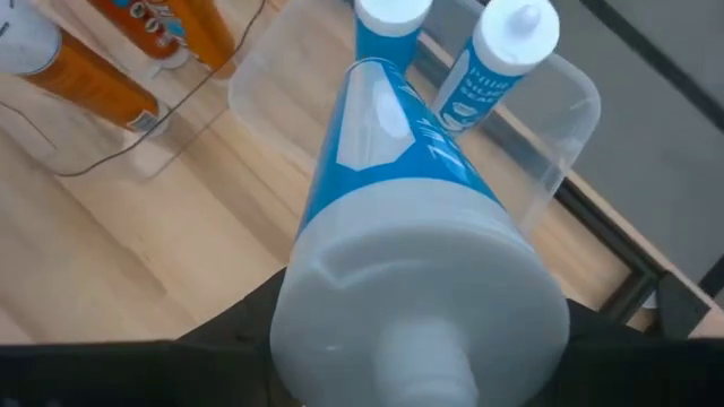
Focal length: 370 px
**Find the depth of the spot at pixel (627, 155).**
136.3 centimeters

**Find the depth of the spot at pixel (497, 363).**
6.4 centimeters

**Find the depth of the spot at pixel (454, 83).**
27.6 centimeters

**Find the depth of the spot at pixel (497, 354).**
6.3 centimeters

